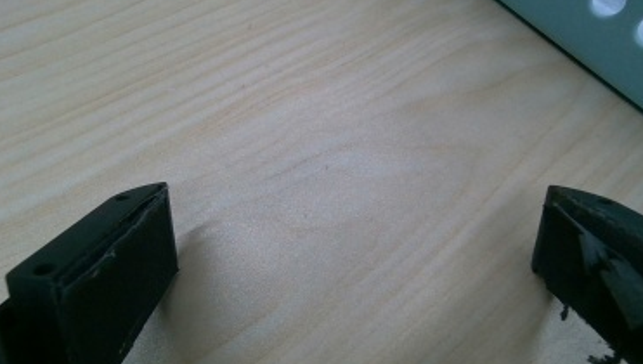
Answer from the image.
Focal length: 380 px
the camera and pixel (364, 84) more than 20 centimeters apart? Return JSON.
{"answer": false}
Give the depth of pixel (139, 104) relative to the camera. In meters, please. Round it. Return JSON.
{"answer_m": 0.14}
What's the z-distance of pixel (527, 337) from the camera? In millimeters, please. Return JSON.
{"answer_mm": 117}
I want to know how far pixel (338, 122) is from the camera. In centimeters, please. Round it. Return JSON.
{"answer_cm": 15}
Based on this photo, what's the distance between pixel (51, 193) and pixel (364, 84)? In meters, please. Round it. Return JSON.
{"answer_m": 0.12}
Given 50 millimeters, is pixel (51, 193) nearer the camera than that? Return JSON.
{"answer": false}
